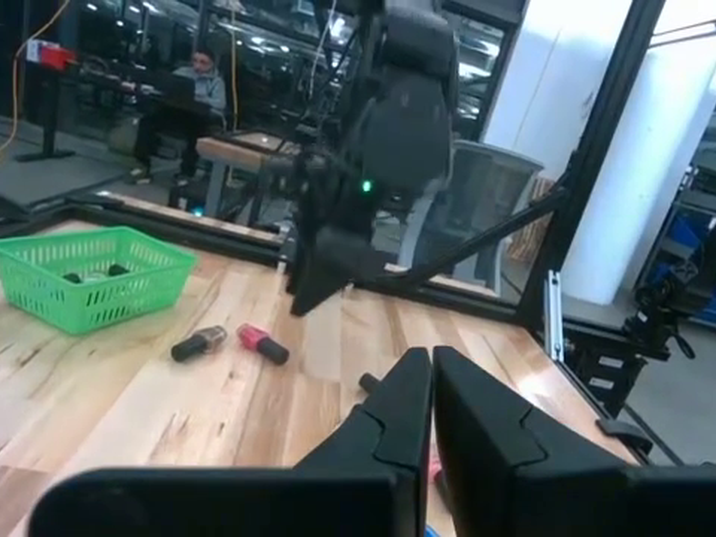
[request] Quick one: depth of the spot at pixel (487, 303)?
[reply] The depth is 81.8 cm.
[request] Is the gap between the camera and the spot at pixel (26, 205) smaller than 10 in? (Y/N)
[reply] N.
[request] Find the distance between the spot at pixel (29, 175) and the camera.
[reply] The depth is 352.1 cm.
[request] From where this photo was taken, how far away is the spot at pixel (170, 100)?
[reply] Somewhere near 364.4 cm.
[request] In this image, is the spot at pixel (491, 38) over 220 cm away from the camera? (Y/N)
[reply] Y.
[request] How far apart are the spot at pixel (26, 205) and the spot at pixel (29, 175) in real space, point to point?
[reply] About 348.8 cm.
